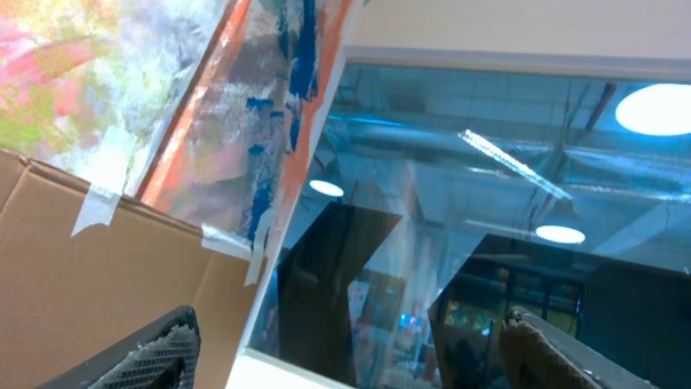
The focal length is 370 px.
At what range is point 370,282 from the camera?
915mm

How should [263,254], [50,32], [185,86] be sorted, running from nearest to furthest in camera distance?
[50,32] < [185,86] < [263,254]

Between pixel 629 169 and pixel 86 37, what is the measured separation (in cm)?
106.9

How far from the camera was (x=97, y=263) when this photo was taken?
0.53 m

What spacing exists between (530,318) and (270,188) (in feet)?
2.85

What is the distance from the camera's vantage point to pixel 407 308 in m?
0.87

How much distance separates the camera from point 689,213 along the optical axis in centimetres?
78.5

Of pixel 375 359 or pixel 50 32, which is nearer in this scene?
pixel 50 32

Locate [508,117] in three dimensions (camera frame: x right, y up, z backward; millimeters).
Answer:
(427, 202, -969)

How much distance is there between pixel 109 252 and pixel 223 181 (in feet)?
0.85

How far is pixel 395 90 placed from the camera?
1092mm

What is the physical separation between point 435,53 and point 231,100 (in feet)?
2.02

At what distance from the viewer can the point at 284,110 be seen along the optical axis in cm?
92.0

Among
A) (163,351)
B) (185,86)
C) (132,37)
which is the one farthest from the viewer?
(185,86)

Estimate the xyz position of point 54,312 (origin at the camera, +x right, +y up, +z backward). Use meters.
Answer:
(-0.385, -0.156, -0.486)

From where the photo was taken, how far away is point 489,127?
97.2 centimetres

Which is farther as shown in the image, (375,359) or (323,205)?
(323,205)

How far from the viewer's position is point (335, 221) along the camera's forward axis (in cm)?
99.6

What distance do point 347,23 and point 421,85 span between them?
314 mm

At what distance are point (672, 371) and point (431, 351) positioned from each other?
1.477 feet

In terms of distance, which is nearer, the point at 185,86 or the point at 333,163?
the point at 185,86

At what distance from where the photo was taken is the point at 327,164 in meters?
1.06

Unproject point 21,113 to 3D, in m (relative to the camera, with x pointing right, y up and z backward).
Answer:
(-0.375, 0.093, -0.426)
